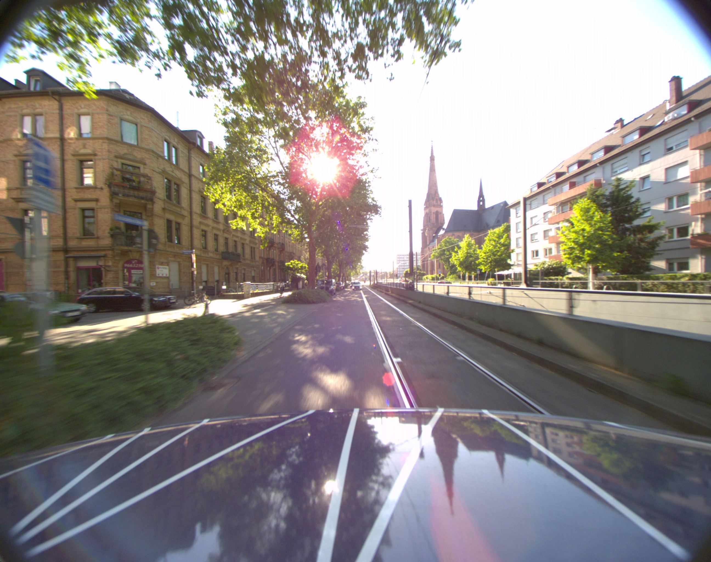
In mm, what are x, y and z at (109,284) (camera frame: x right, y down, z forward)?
(-18036, 28, 18182)

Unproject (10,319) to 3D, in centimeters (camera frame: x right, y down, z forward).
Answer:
(-361, 37, 261)

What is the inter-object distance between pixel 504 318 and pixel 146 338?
331 inches

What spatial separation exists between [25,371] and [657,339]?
16764mm

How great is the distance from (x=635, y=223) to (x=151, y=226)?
4715 centimetres

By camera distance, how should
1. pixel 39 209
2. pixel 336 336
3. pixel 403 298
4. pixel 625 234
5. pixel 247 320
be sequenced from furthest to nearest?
pixel 625 234, pixel 403 298, pixel 247 320, pixel 336 336, pixel 39 209

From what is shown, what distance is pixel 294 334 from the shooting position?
8081 millimetres

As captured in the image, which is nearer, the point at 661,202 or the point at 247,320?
the point at 247,320

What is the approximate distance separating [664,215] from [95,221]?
5018 cm

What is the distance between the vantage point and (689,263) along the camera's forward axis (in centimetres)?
2279

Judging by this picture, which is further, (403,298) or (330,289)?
(330,289)

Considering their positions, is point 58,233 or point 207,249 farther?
point 207,249

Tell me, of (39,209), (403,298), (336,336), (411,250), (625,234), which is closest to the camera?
(39,209)

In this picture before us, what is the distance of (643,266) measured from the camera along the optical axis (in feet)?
79.0

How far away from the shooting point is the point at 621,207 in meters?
23.5

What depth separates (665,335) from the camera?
9397 millimetres

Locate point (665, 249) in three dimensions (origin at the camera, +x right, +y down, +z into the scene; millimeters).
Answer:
(30327, -3324, 24580)

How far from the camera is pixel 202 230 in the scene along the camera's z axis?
26.0 meters

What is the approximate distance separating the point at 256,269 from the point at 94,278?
20973 mm

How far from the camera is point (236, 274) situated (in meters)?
33.1

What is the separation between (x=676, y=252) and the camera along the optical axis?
77.9 feet

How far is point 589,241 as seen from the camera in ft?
72.8

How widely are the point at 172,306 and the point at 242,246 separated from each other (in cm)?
2206
